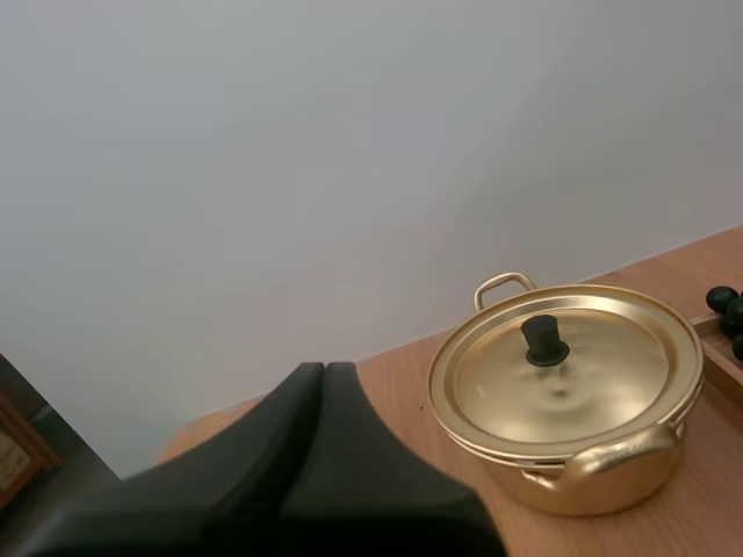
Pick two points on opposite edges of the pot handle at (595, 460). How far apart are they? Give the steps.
Real size ≈ 8.1 cm
Edges: (525, 477), (680, 441)
Apparent size = √((680 − 525)² + (477 − 441)²) = 159 px
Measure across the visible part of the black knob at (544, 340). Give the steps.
Real size ≈ 3.2 cm
Edges: (541, 316), (549, 366)
Apparent size = √((549 − 541)² + (366 − 316)²) = 51 px
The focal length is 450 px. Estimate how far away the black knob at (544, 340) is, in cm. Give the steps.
Depth = focal length × real size / apparent size = 450 × 3.2 / 51 = 28.2 cm
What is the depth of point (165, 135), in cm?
43.1
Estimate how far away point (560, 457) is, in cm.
22.6
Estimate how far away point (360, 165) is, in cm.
44.8
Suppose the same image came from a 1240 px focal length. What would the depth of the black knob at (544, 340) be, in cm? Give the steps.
Depth = focal length × real size / apparent size = 1240 × 3.2 / 51 = 77.8 cm
